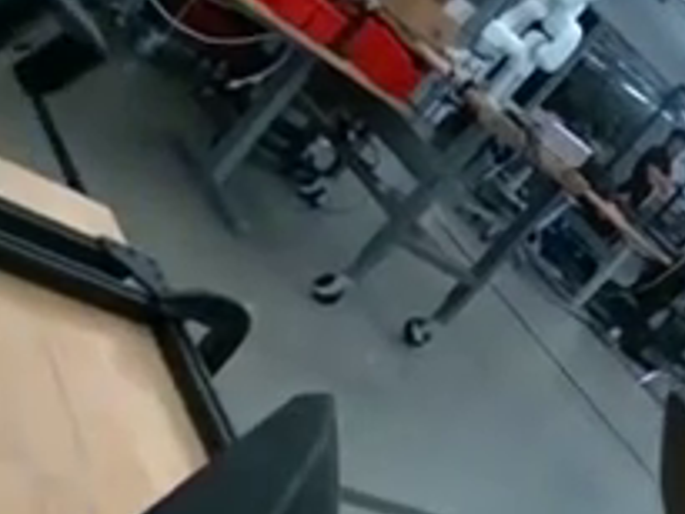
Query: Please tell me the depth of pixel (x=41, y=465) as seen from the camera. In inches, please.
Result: 24.6in
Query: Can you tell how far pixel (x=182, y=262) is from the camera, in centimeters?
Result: 341.3cm
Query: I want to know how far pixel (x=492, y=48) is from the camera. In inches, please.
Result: 149.9in
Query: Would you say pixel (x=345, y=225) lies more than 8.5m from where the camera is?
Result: no
